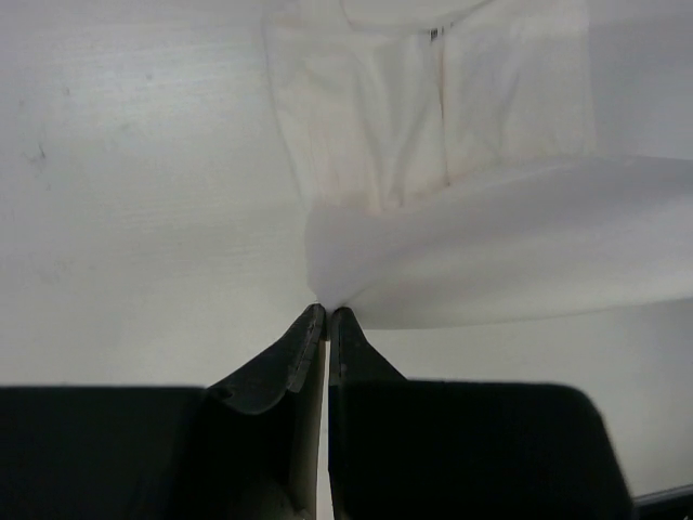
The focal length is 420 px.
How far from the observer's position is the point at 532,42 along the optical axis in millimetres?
325

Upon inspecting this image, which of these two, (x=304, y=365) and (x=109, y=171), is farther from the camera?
(x=109, y=171)

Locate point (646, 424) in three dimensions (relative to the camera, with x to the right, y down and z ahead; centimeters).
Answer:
(31.9, 16.4, 43.6)

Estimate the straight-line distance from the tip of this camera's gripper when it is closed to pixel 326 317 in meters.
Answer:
0.020

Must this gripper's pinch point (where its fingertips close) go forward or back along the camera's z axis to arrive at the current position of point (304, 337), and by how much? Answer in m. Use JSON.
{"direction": "back", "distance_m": 0.040}

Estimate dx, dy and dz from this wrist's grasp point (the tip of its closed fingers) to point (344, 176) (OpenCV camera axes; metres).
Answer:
(0.008, -0.086, 0.173)

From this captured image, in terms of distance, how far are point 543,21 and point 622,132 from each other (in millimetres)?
115

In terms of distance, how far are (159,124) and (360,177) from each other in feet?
0.488

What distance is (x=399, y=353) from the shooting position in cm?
37.0

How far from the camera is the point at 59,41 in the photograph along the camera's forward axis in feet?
0.905

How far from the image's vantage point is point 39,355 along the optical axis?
1.058 ft

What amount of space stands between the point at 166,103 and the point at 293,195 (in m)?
0.110

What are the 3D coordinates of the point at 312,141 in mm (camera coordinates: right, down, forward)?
(-22, -93, 315)

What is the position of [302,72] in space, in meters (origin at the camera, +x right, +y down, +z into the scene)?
(-0.028, -0.141, 0.304)

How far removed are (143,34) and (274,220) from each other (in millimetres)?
153

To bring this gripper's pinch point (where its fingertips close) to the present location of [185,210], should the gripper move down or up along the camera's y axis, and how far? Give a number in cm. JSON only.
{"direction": "up", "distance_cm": 5.9}

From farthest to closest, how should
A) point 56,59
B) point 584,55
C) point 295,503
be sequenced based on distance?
point 584,55
point 56,59
point 295,503

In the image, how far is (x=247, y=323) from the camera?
1.121 ft

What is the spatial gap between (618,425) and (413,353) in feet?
0.808

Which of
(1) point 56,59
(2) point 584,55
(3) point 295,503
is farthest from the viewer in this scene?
(2) point 584,55

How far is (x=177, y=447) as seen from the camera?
0.031 metres

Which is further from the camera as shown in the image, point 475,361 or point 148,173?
point 475,361

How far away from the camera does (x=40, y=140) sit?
287 mm

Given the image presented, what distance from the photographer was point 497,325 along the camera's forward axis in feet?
1.246

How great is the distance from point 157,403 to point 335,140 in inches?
11.89

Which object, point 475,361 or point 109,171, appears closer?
point 109,171

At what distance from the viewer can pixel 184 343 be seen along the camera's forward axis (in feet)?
1.109
